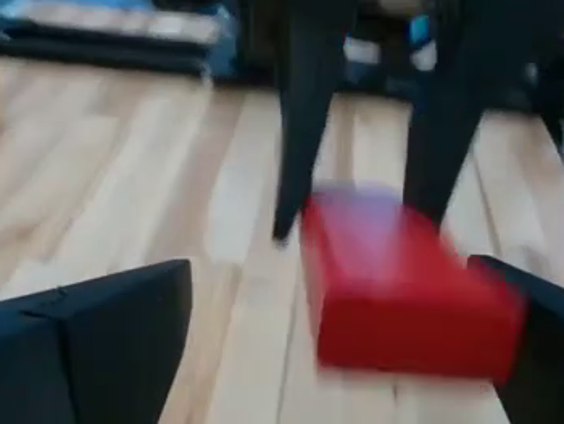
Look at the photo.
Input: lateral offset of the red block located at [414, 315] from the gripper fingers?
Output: 0.011 m right.
